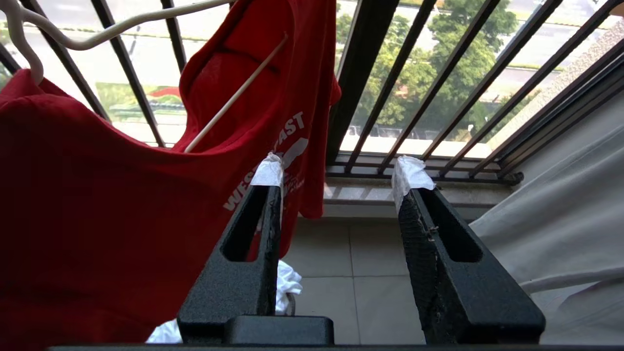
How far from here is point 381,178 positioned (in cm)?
125.9

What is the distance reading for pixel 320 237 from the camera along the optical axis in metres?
1.372

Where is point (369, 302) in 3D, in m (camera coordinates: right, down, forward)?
(0.229, 0.518, 1.290)

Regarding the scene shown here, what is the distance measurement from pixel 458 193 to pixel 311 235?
2.111ft

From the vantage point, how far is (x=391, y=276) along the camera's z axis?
1.339m

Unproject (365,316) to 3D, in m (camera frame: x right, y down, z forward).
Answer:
(0.209, 0.567, 1.267)

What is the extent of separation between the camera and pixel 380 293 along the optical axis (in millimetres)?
1308

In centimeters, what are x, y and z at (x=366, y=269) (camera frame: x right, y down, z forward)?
(22.5, 39.6, 134.1)

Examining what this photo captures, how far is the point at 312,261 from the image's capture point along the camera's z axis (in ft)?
4.367

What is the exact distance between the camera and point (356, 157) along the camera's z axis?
1227mm

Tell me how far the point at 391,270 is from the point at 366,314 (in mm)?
210

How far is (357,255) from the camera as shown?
1.359 m

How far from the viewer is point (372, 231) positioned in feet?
4.613

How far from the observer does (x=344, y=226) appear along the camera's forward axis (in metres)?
1.401
